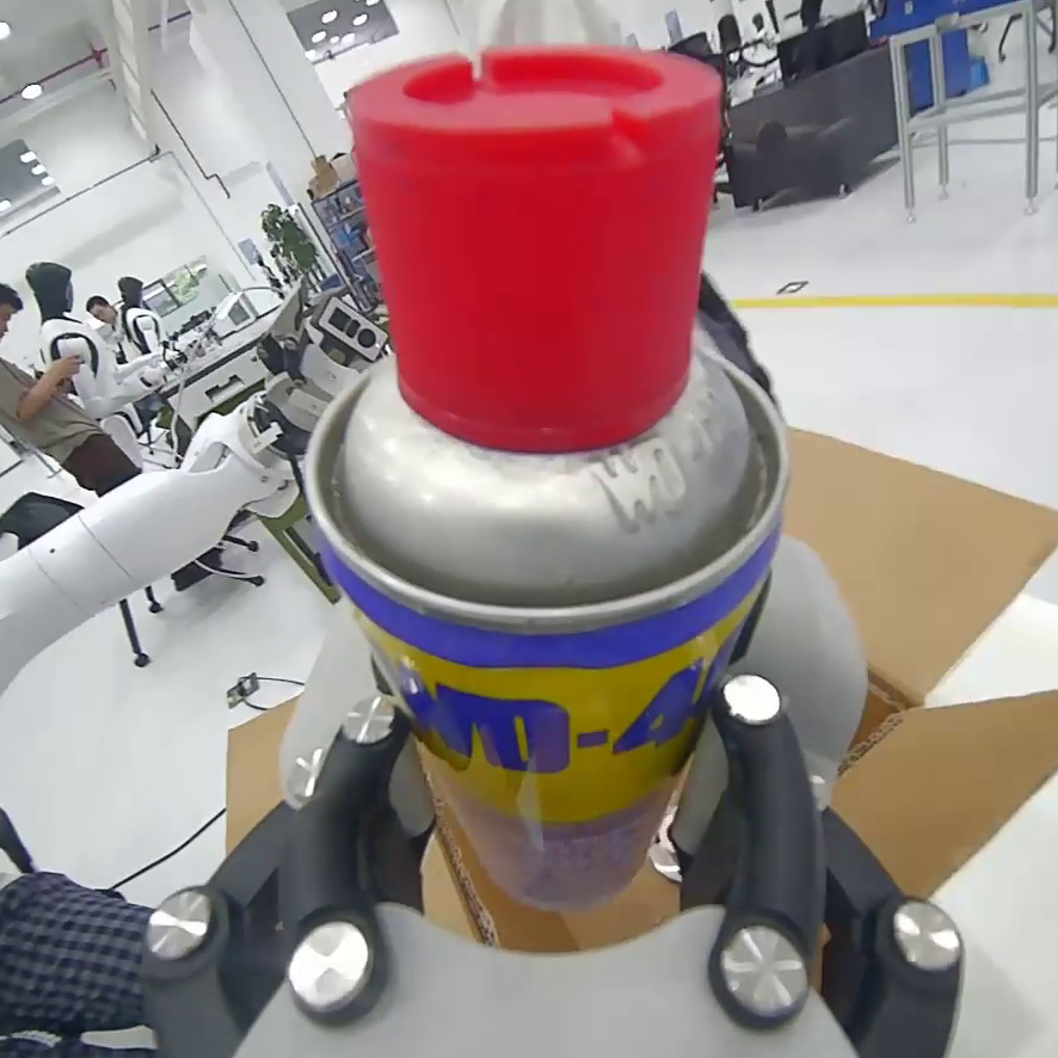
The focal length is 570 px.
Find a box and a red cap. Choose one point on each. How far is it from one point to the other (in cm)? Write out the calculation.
Box: pixel (928, 557), depth: about 29.3 cm
Red cap: pixel (540, 197), depth: about 4.6 cm
Offset in the image plane: about 19.0 cm
Depth offset = 29.3 - 4.6 = 24.7 cm
Total distance = sqrt(offset in the image plane^2 + depth offset^2) = sqrt(19.0^2 + 24.7^2) = 31.2 cm
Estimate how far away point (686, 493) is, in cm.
6.7
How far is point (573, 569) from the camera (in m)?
0.064
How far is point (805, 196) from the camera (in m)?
3.736
